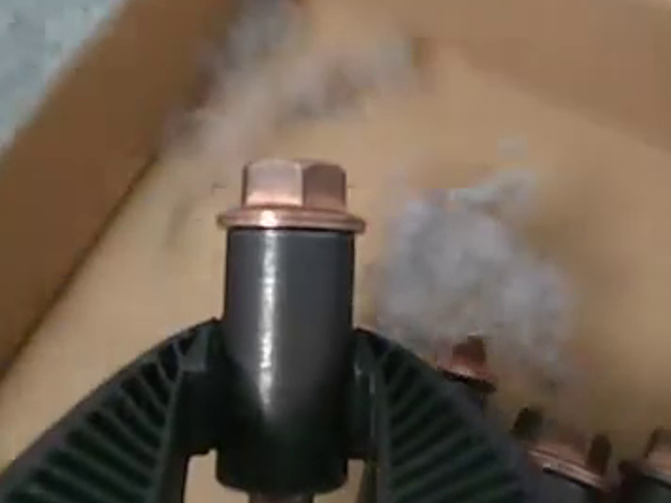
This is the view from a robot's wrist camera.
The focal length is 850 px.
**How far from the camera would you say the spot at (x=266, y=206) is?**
It's roughly 12.2cm from the lens.

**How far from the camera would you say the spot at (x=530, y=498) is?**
It's roughly 9.0cm from the lens.

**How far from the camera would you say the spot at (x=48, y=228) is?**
It's roughly 20.0cm from the lens.

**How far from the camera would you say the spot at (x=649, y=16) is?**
It's roughly 16.9cm from the lens.

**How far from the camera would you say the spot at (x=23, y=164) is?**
It's roughly 18.6cm from the lens.

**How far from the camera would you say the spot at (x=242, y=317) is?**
It's roughly 12.0cm from the lens.

